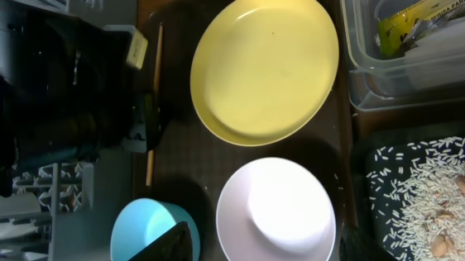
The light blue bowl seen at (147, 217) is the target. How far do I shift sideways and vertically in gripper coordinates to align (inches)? 6.0 inches left and 6.3 inches down
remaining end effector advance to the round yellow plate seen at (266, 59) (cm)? 26.2 centimetres
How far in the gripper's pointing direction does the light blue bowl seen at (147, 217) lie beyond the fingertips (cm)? 21.1 centimetres
